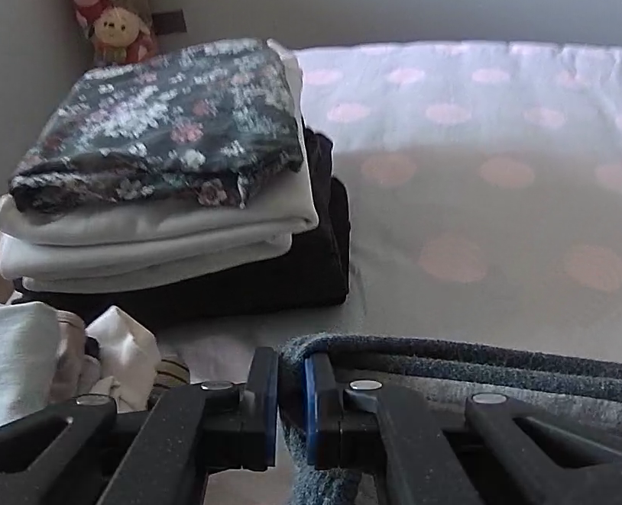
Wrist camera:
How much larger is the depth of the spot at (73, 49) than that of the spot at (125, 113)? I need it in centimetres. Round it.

130 cm.

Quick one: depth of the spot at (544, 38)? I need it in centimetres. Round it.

170 cm.

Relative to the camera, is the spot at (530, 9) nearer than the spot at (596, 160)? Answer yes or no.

No.

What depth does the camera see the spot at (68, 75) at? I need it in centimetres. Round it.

176 cm.

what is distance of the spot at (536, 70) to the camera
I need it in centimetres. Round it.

95 cm.

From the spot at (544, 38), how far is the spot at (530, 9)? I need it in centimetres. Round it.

11 cm.

